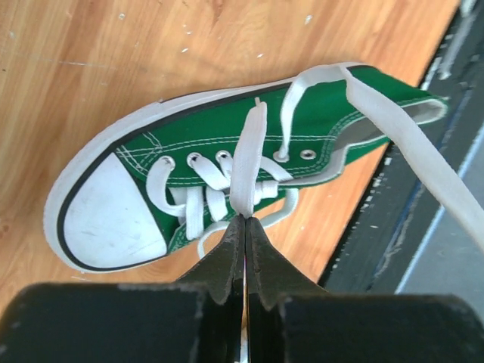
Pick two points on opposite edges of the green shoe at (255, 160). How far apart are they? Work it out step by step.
True span ≈ 25.1 cm
Edge pixels: (45, 209), (442, 117)
Span in pixels = √((442 - 45)² + (209 - 117)²) = 408 px
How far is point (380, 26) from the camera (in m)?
0.27
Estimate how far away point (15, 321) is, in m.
0.03
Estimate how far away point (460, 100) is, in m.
0.34
